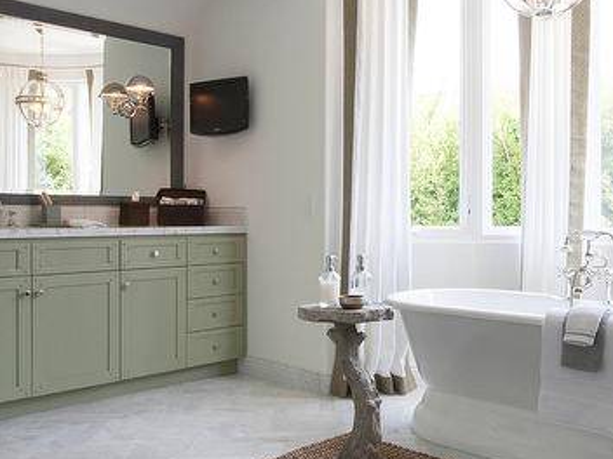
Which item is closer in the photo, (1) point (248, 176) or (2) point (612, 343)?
(2) point (612, 343)

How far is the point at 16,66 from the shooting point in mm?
4242

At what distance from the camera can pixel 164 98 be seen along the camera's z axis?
4922 mm

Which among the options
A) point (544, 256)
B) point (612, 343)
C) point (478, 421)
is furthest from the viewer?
point (544, 256)

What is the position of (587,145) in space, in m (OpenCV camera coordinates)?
(1.61, -0.48, 3.89)

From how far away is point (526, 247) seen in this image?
4.04 m

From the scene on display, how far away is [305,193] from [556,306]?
166 centimetres

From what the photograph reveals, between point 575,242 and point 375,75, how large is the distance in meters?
1.52

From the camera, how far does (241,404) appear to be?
13.2ft

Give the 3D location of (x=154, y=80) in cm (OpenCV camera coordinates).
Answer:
(-103, -103, 489)

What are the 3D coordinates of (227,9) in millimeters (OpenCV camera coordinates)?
(-532, -1509, 4804)

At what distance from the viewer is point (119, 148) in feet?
15.4

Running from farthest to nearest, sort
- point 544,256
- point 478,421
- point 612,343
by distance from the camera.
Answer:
point 544,256 → point 478,421 → point 612,343

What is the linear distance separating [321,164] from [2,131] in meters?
1.85

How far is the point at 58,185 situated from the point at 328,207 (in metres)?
1.66

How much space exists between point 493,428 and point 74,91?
3.18 m

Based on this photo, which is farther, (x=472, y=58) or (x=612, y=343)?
(x=472, y=58)

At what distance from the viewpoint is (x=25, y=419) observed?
3833 mm

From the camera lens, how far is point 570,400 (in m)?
2.74

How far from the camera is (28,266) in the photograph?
3844 mm

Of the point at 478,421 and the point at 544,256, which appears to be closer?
the point at 478,421

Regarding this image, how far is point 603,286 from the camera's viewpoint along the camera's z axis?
3784 millimetres

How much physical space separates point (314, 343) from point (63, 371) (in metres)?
1.40
